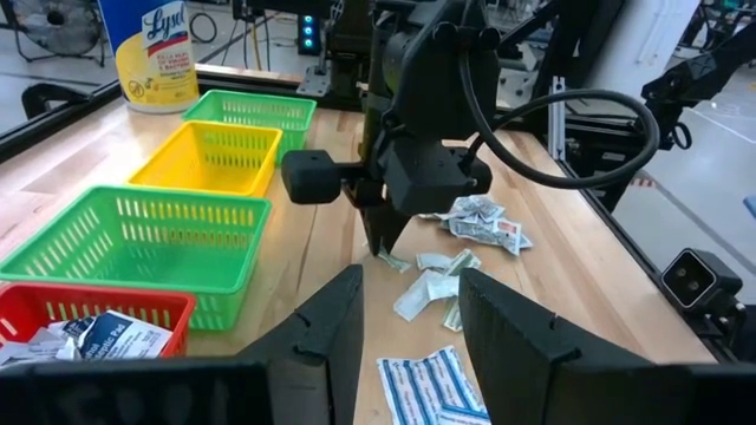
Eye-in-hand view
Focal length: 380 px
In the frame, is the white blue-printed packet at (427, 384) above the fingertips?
No.
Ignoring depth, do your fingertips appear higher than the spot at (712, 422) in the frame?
Yes.
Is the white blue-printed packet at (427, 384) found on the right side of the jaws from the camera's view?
Yes.
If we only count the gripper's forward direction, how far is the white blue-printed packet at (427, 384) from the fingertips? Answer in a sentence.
Moving straight along its axis, the tool tip reaches the level of the white blue-printed packet at (427, 384) after 0.119 m.
